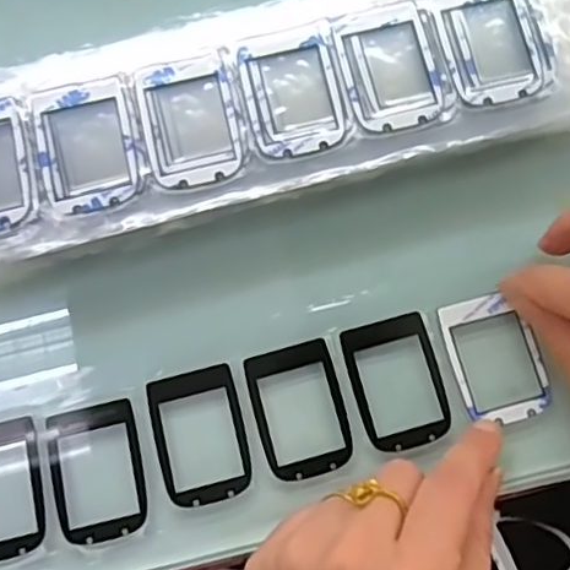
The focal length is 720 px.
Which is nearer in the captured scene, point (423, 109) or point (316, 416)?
point (423, 109)

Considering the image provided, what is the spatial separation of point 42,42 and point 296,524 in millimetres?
240

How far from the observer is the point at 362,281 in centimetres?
30.6

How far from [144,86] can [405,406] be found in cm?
16.6

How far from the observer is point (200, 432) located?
0.302 m

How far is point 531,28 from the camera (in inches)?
10.81

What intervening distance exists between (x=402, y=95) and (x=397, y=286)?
8.1 centimetres

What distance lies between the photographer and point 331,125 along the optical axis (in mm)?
273

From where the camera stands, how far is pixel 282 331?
0.305 m

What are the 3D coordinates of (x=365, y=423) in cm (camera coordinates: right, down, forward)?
(3.3, 5.5, 30.0)

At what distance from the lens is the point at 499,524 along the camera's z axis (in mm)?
303

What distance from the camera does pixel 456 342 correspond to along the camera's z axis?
0.993 ft

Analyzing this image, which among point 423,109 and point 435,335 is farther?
point 435,335

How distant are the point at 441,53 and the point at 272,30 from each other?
68mm

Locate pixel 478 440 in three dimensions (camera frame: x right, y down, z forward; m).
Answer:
(0.074, 0.058, 0.281)

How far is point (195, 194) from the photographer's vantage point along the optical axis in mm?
270

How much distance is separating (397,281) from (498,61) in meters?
0.098

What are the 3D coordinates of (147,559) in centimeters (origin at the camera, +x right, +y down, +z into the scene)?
(-5.4, 10.7, 29.9)

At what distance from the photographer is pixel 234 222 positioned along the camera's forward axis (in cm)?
30.3

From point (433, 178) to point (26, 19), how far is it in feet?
0.682

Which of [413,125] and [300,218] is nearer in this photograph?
[413,125]
